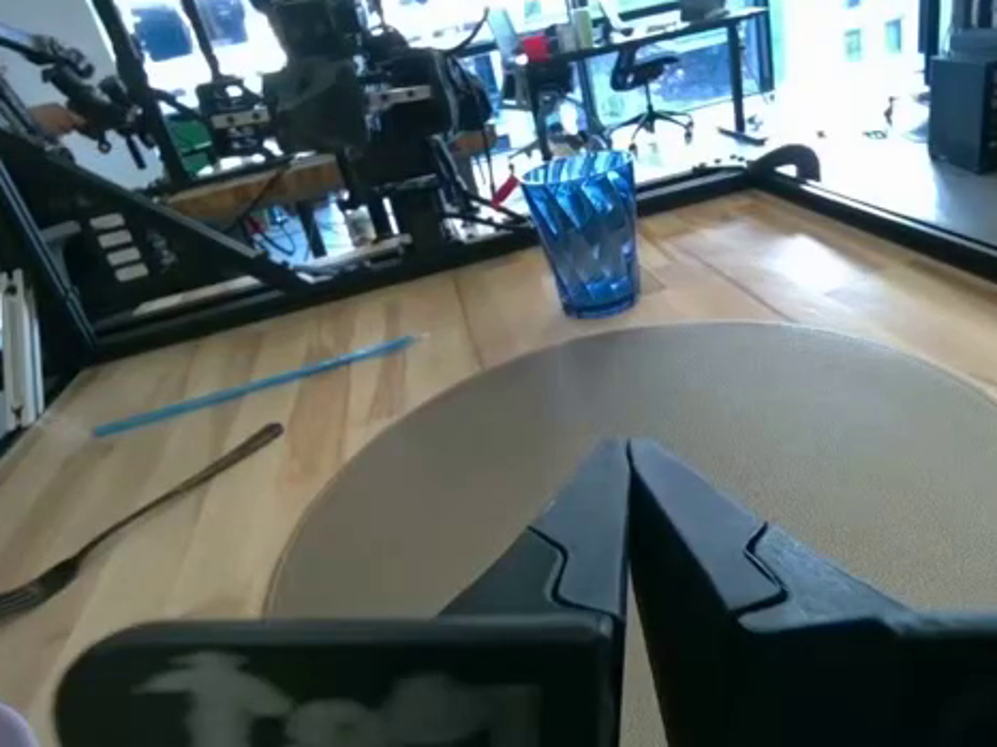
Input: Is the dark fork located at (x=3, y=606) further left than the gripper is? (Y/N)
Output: Y
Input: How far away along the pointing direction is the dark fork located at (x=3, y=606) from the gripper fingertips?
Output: roughly 19.5 centimetres
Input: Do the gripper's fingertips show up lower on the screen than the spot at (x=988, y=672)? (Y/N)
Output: N
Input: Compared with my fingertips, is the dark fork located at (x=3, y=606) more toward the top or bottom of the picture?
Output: bottom
